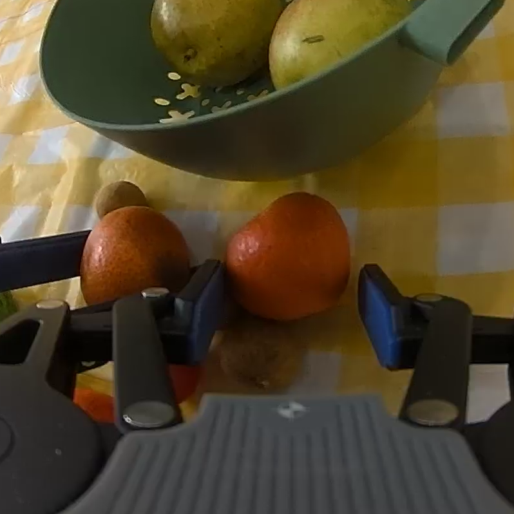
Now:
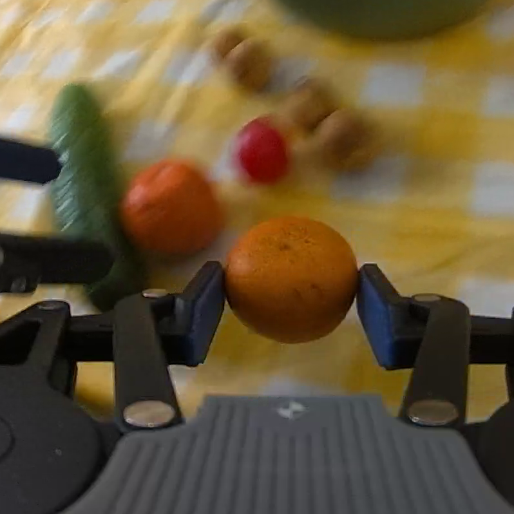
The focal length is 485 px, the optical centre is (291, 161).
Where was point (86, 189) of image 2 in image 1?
hidden
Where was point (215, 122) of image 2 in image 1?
hidden
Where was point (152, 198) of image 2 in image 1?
hidden
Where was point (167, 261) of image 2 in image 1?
hidden
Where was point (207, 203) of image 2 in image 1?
hidden
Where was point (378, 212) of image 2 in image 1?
hidden
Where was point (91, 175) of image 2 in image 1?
hidden
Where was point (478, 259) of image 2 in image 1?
hidden
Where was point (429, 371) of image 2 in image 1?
on the gripper
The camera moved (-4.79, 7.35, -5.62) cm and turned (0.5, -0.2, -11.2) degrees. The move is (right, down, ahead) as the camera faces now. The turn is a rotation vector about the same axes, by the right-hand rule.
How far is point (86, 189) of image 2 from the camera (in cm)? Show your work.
Match in image 1: hidden, so can't triangulate
Estimated depth ~ 21.1 cm
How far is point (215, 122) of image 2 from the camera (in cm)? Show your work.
Match in image 1: hidden, so can't triangulate
Estimated depth ~ 26.1 cm
